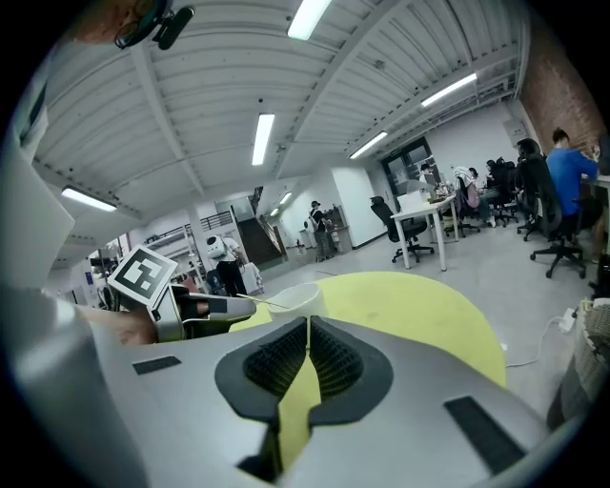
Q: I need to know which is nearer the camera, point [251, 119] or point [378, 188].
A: Looks like point [251, 119].
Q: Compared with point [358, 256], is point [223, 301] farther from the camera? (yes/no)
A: No
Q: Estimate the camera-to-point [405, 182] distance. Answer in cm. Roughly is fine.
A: 434 centimetres from the camera.
